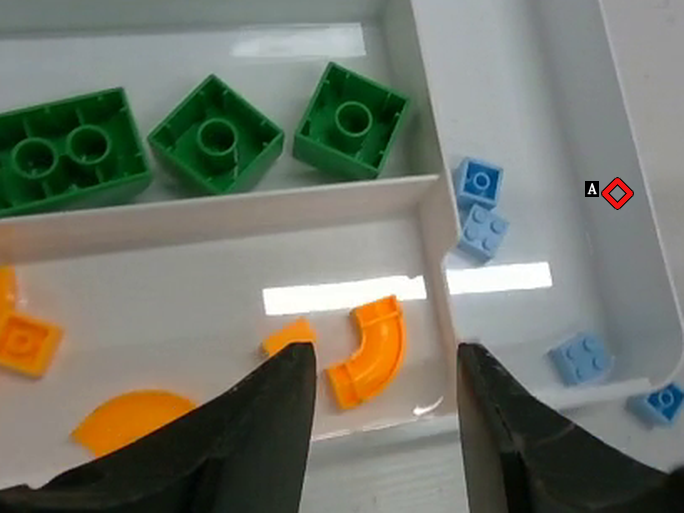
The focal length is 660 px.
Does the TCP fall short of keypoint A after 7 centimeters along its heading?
Yes
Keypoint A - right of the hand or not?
Yes
